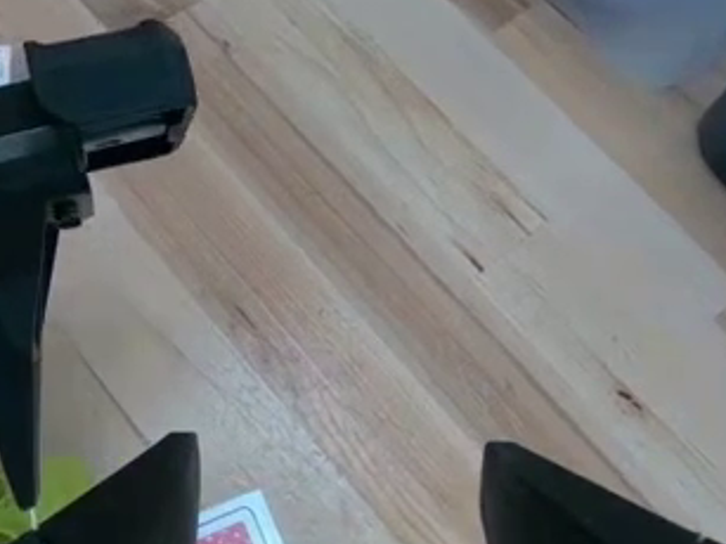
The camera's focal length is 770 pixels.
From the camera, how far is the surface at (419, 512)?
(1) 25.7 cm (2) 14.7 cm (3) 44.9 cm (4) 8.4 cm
1
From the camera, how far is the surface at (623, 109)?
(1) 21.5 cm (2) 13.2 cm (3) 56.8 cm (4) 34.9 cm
4
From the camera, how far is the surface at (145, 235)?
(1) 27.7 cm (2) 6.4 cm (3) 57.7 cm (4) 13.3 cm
1
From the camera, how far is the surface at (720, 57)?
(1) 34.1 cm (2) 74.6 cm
1
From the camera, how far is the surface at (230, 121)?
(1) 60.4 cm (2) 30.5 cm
2
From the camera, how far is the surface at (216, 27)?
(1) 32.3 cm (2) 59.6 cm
1
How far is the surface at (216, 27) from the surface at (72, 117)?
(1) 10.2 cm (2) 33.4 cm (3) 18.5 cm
3
